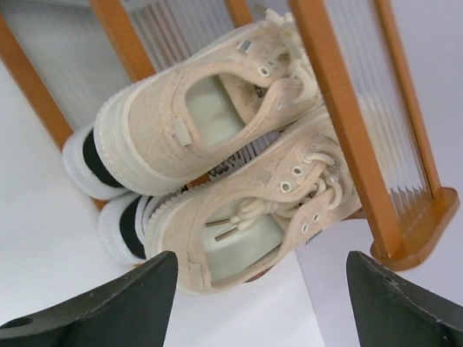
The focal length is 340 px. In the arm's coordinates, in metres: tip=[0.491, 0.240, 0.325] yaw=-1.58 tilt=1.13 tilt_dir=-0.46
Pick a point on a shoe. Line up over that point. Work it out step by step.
Shoe: at (230, 227)
Where the gripper would land: (76, 244)
Gap right in the image ≈ 0.049 m
Gap up in the image ≈ 0.016 m
Image right, in the arm's axes = (cos(yaw), sin(yaw)) = (cos(-1.58), sin(-1.58)) = (-0.009, -1.000)
Image up, in the arm's axes = (-sin(yaw), cos(yaw)) = (1.000, -0.009)
Move = gap right × image right + gap up × image up = 0.049 × (-0.009, -1.000) + 0.016 × (1.000, -0.009) = (0.016, -0.049) m
Goal = tip + move = (0.491, 0.240) + (0.016, -0.049) = (0.507, 0.191) m
Length of the move = √(0.016² + (-0.049)²) = 0.052 m
Already lined up (within 0.02 m)? 0.052 ≥ 0.02, so no
